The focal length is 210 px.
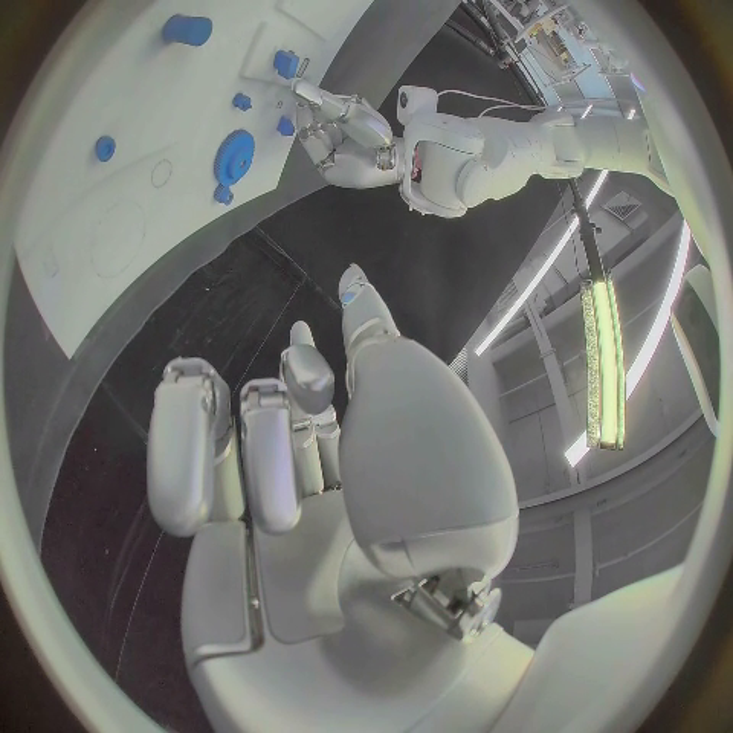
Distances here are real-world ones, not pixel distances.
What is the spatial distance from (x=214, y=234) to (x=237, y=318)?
1.824ft

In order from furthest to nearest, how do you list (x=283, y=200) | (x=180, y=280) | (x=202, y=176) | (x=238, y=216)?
(x=283, y=200) > (x=238, y=216) > (x=180, y=280) > (x=202, y=176)

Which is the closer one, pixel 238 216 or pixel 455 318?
pixel 238 216

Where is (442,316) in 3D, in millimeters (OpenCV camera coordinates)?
(524, -251, 1237)

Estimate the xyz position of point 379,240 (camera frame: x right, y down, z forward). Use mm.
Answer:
(103, -521, 990)

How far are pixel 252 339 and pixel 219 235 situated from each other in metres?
0.54

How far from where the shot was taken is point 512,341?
2.45 metres

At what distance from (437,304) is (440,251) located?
0.27 meters

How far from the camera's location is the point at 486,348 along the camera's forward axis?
252.6 cm

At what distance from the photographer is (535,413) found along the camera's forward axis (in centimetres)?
222.3

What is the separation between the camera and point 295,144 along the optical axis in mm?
281

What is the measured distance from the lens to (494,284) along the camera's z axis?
1.11 meters

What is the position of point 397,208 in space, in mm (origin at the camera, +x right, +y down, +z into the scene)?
(190, -628, 902)

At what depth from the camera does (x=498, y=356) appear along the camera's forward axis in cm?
249.3

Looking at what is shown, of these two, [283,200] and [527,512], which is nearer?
[283,200]

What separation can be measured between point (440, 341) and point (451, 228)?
0.60m

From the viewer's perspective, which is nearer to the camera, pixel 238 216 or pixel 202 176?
pixel 202 176

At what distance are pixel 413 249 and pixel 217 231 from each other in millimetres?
973

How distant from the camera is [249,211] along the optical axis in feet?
1.01

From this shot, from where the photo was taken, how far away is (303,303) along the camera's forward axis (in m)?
0.98

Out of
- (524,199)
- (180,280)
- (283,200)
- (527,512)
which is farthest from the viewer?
(527,512)

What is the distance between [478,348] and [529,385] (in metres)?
0.96

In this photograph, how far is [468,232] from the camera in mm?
959
